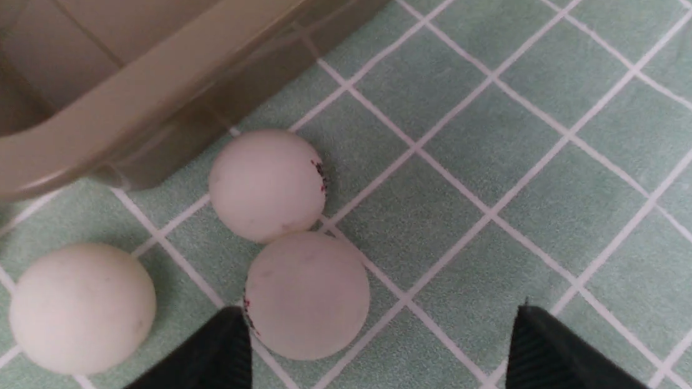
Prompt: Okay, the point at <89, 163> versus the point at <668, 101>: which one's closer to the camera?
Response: the point at <89, 163>

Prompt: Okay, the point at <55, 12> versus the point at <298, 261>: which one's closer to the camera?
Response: the point at <298, 261>

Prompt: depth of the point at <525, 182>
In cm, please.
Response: 21.5 cm

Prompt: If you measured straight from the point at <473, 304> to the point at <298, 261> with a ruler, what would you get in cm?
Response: 6.9 cm

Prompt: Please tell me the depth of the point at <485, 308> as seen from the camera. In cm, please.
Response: 19.5 cm

